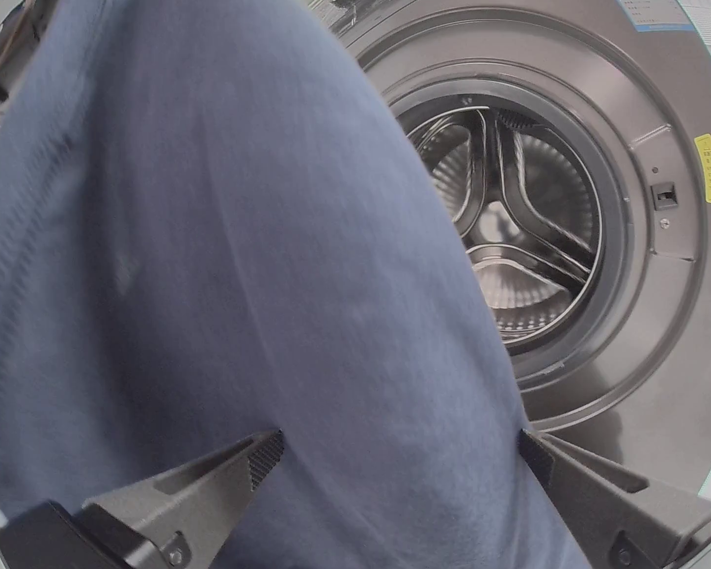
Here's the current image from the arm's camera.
[INFO] the spot at (587, 250) depth from viewpoint: 34.5 centimetres.
[INFO] the drum at pixel (512, 221) z distance from camera: 41.8 centimetres.
[INFO] the spot at (587, 250)–the spot at (464, 94) distance: 37.8 centimetres.
